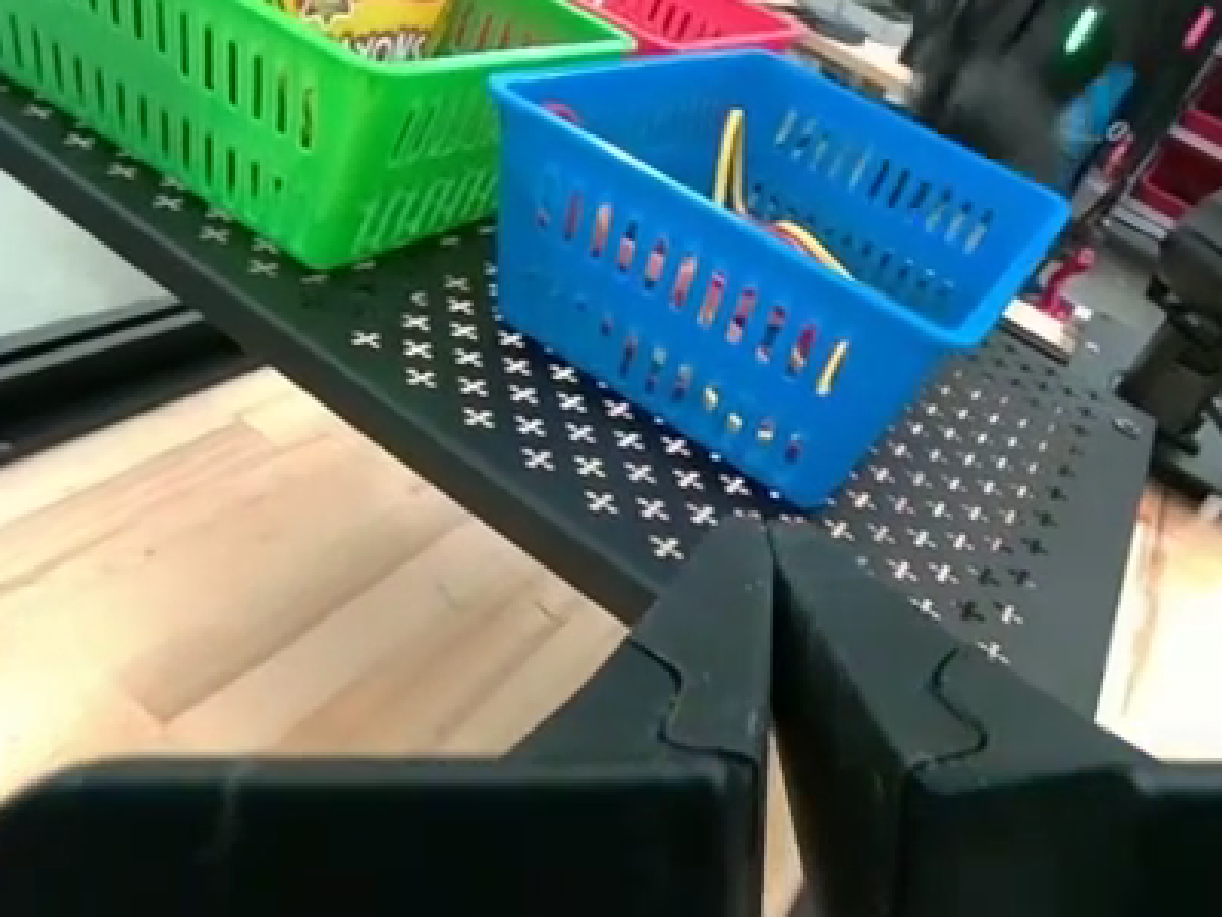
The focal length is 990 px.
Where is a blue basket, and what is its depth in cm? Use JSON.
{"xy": [691, 313], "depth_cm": 20.4}
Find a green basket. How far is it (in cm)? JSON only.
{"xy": [334, 145], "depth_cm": 20.2}
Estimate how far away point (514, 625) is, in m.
0.35
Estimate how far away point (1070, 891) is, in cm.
4.0
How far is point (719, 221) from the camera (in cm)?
18.7
